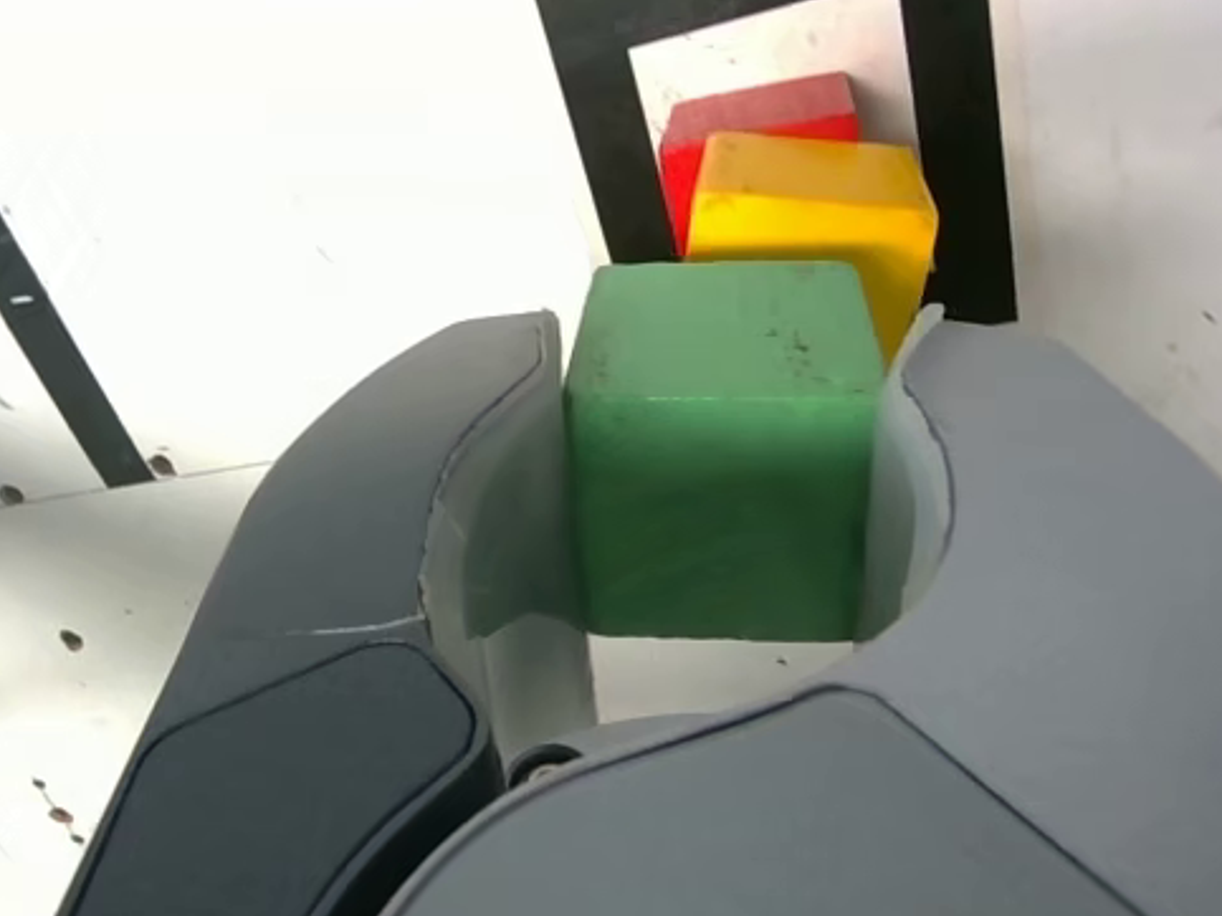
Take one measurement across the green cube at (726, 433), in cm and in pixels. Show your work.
Actual size ≈ 5.1 cm
Endpoints: (726, 264), (726, 636)
Size in the image = 636 − 264 = 372 px
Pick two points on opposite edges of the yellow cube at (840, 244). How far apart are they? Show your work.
Actual size ≈ 4.0 cm
Endpoints: (690, 219), (930, 259)
Size in the image = √((930 − 690)² + (259 − 219)²) = 243 px
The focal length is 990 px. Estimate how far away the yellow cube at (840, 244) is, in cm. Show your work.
Distance = focal length × actual size / size in the image = 990 × 4.0 / 243 = 16.3 cm
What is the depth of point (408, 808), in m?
0.064
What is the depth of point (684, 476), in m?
0.117
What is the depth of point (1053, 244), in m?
0.237
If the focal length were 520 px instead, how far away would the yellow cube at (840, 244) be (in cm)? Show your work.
Distance = focal length × actual size / size in the image = 520 × 4.0 / 243 = 8.6 cm
